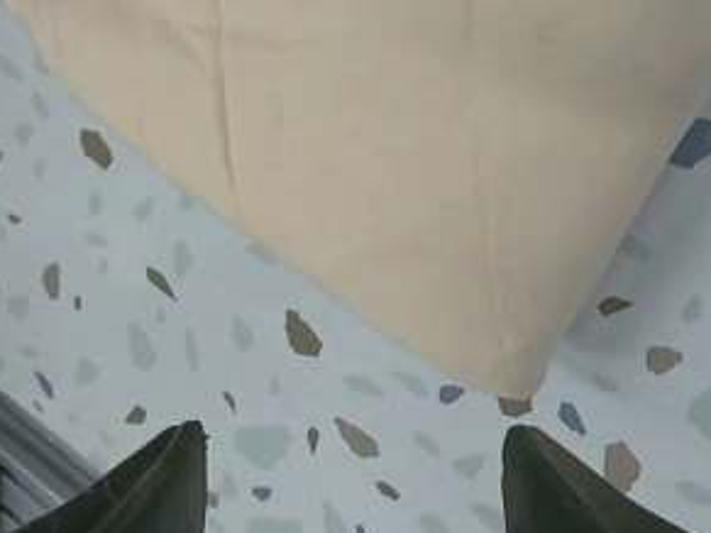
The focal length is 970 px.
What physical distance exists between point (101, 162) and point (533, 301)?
21.5 cm

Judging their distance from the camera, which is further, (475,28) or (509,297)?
(509,297)

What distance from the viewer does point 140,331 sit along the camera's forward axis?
0.411 m

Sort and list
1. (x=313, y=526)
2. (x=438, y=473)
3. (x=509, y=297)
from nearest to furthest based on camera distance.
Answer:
(x=509, y=297) < (x=438, y=473) < (x=313, y=526)

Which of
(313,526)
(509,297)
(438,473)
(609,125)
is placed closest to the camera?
(609,125)

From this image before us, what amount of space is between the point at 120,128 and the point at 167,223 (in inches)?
3.90

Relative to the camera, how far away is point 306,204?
256mm

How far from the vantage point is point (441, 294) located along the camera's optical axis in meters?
0.248

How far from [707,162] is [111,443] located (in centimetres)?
31.1

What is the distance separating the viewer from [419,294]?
25.1 cm

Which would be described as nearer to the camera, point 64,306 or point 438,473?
point 438,473

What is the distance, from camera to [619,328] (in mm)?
278

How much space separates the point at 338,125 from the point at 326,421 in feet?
0.493

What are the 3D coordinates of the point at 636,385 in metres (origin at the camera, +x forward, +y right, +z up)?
(0.280, 0.083, -0.035)

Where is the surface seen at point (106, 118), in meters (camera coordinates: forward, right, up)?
(0.284, -0.073, 0.043)

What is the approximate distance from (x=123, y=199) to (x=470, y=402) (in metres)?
0.166

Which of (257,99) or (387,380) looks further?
(387,380)

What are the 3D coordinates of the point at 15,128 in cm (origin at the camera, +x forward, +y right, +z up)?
(41.5, -14.5, 5.9)

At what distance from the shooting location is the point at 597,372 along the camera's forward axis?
287mm

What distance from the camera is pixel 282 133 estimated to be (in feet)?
0.835

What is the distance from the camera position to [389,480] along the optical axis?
353 millimetres

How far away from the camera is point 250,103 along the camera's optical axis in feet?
0.847

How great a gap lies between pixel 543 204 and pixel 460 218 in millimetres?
21
